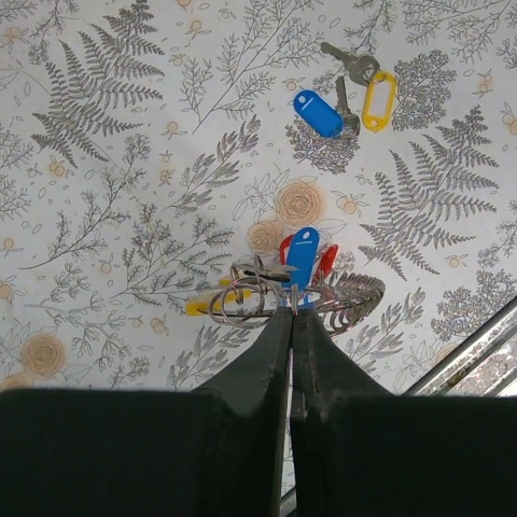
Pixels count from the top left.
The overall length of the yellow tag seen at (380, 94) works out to 5cm.
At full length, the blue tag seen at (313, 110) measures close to 5cm.
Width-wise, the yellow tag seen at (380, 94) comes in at 2cm.
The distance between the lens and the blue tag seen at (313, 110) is 35cm.
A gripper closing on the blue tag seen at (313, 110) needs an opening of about 2cm.
